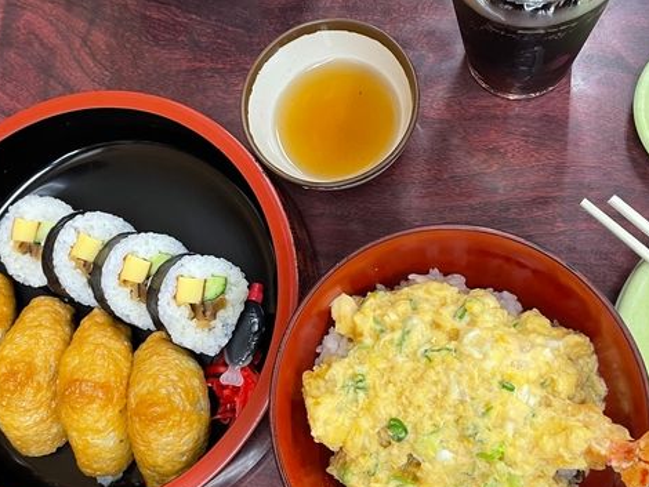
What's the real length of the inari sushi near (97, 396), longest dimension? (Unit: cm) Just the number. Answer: 8.4
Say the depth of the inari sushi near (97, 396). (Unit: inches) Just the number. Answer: 22.5
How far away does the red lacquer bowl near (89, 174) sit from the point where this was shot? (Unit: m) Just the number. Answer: 0.659
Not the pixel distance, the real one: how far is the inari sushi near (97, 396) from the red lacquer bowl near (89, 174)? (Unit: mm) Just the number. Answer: 138
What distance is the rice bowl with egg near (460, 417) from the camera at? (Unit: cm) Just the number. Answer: 50.0
